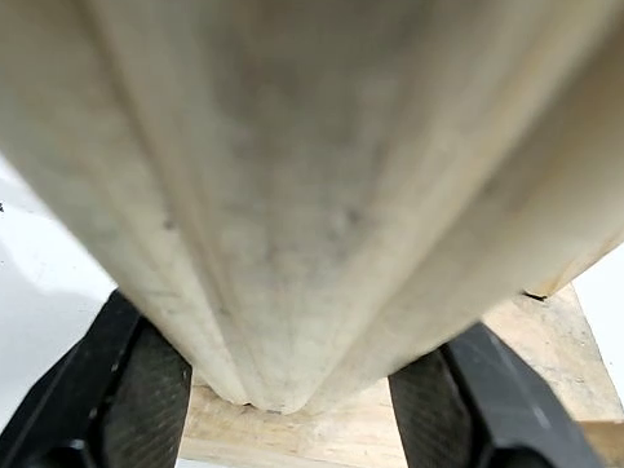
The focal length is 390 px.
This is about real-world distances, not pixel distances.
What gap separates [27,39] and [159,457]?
0.216 feet

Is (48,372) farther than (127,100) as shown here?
Yes

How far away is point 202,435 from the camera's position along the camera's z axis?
0.112 m

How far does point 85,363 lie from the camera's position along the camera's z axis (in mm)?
59

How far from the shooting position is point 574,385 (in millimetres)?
185

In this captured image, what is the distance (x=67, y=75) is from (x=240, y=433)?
0.105 m

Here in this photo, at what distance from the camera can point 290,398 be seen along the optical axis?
8.9 cm

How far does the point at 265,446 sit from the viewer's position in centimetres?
11.1

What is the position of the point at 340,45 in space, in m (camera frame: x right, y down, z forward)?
(0.002, -0.016, 0.034)

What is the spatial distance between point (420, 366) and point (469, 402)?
0.036ft

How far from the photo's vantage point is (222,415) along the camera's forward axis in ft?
0.376

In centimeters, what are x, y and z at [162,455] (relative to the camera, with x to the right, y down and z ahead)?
(-2.7, 4.0, 6.8)

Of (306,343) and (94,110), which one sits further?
(306,343)

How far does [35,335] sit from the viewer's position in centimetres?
13.5

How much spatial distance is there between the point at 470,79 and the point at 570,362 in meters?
0.205

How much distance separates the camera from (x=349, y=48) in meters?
0.034

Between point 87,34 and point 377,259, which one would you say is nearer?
point 87,34

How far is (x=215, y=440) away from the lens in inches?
4.39

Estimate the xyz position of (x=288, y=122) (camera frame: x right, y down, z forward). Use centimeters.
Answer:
(-0.2, -1.1, 3.9)

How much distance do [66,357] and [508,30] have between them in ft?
0.232
